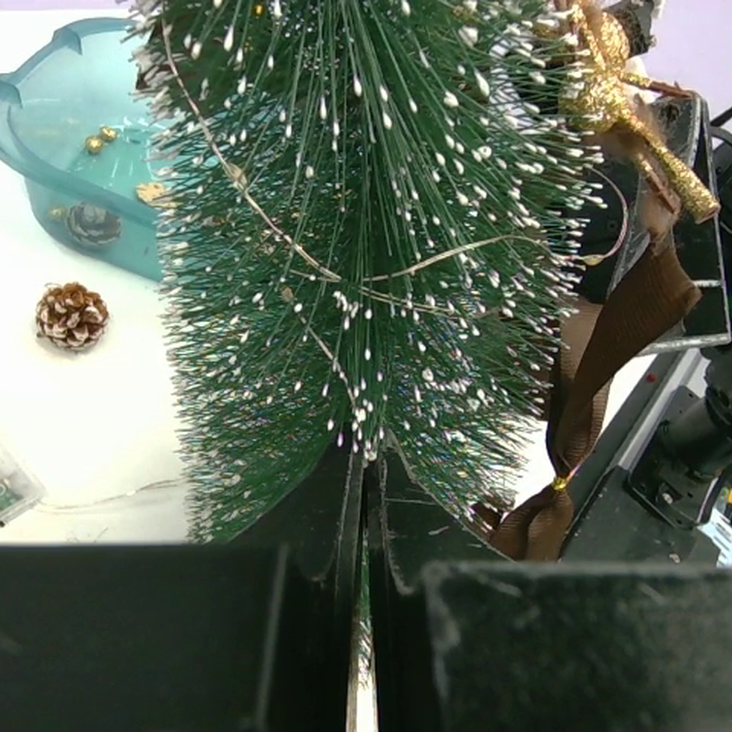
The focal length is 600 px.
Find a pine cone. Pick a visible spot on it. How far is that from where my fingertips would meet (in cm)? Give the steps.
Where the fingertips would meet: at (364, 444), depth ≈ 14.9 cm
Pine cone: at (72, 313), depth ≈ 37.9 cm
Ahead = object depth - fingertip depth = 37.9 - 14.9 = 23.0 cm
Right of the fingertips ≈ -18.5 cm
Down from the fingertips ≈ -5.4 cm
Straight-line distance = sqrt(ahead^2 + right^2 + down^2) = sqrt(23.0^2 + (-18.5)^2 + (-5.4)^2) = 30.0 cm
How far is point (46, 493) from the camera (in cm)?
33.8
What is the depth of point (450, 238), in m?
0.12
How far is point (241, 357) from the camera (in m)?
0.13
